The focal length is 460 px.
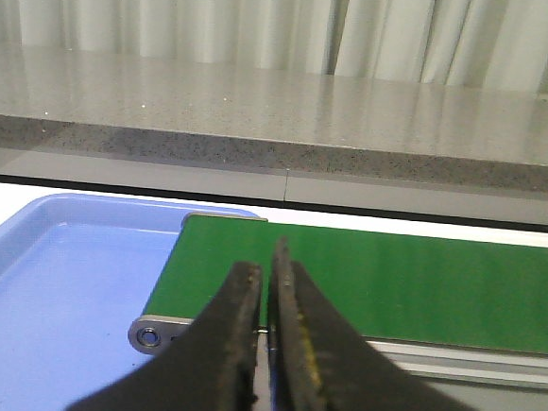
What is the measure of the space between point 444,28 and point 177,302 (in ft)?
3.31

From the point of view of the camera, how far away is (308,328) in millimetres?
82

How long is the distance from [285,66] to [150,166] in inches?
24.93

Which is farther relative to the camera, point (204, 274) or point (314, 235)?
point (314, 235)

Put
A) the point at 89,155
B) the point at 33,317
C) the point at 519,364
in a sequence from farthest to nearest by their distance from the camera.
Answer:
the point at 89,155 > the point at 33,317 > the point at 519,364

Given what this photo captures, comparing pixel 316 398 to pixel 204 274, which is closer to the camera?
pixel 316 398

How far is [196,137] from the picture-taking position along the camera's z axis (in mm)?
594

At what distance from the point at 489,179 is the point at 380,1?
0.63 metres

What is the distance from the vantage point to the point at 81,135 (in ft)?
1.96

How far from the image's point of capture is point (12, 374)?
335 millimetres

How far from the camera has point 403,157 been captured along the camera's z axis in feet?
1.95

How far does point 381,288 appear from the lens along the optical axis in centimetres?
35.8

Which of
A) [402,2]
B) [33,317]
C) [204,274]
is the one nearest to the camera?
[204,274]

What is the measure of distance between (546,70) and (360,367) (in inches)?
50.21

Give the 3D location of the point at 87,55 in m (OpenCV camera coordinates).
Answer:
(-0.444, -0.358, 1.090)

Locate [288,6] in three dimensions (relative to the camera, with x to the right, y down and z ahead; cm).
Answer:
(3.5, -47.0, 107.8)

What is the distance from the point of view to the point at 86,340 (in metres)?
0.37

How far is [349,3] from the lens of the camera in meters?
1.06

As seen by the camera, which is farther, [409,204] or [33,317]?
[409,204]

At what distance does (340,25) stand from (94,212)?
2.619ft

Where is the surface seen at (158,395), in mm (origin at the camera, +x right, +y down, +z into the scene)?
(-15, 25, 63)

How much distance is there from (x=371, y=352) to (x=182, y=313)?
252 mm

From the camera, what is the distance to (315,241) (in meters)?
0.42
